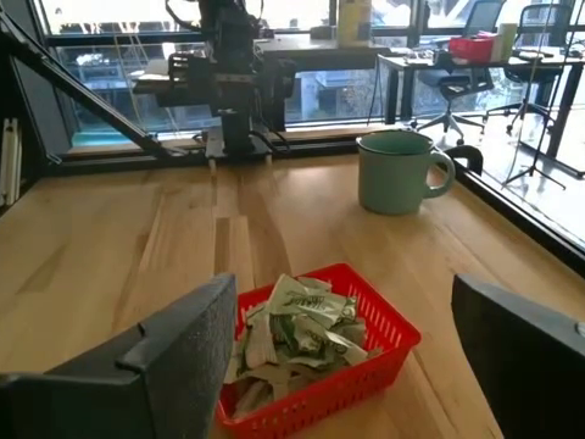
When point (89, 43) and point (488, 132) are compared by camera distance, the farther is point (488, 132).
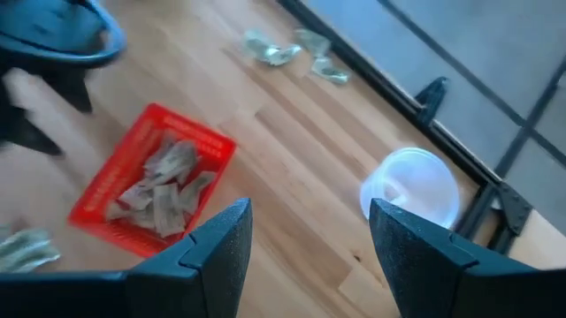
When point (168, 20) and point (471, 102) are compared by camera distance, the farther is point (471, 102).
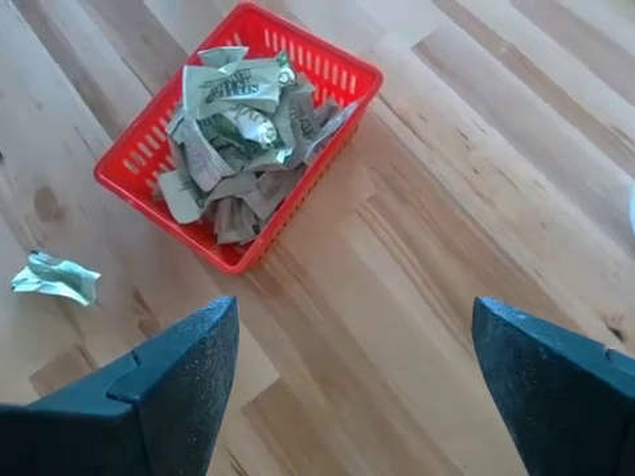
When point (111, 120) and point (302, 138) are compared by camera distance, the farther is point (111, 120).
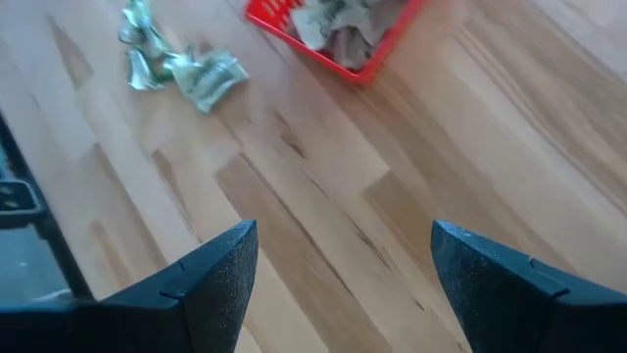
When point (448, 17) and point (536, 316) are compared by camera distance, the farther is point (448, 17).
